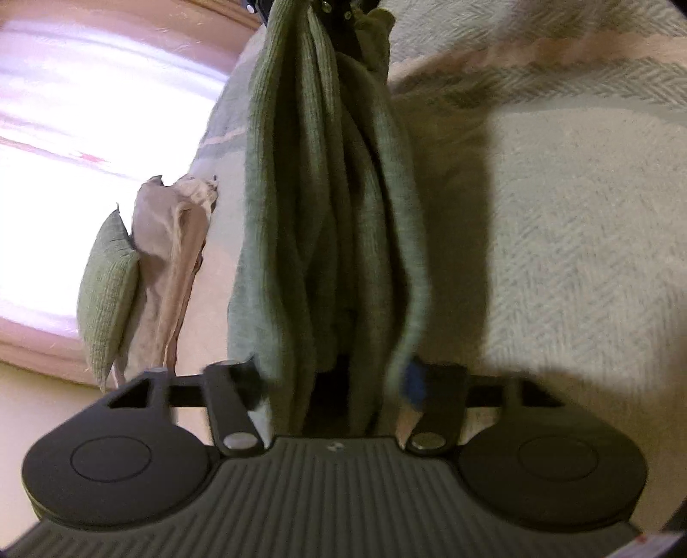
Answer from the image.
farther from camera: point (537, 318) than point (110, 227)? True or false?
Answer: false
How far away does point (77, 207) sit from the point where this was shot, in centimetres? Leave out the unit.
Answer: 115.0
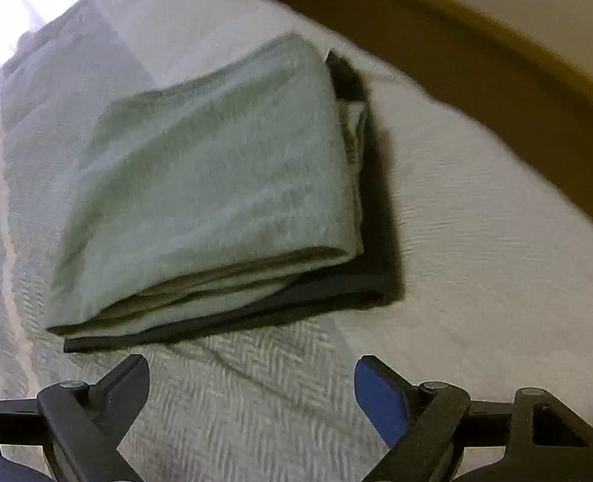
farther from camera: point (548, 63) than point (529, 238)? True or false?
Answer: true
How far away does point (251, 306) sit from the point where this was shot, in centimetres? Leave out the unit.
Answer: 31.8
